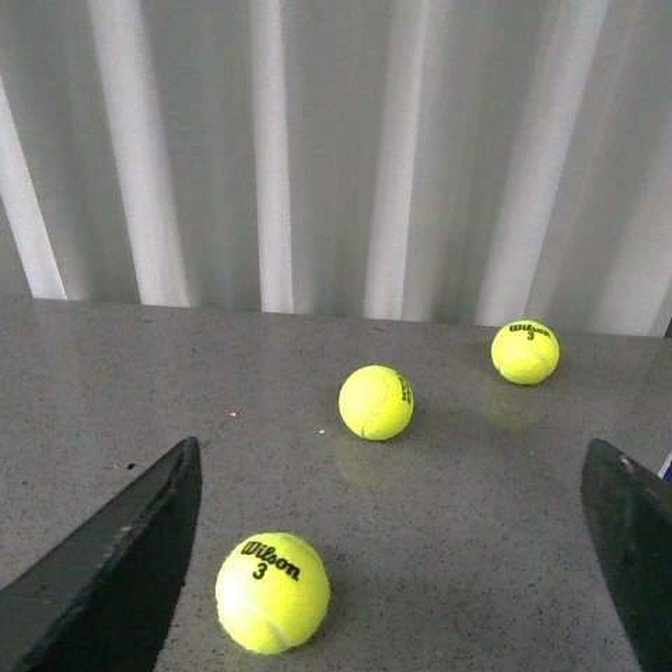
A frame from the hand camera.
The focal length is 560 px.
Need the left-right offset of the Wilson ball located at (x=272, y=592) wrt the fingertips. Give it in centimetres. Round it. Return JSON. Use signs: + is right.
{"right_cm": -4}
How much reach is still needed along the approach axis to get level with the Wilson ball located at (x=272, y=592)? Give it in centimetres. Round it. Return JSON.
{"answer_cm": 12}
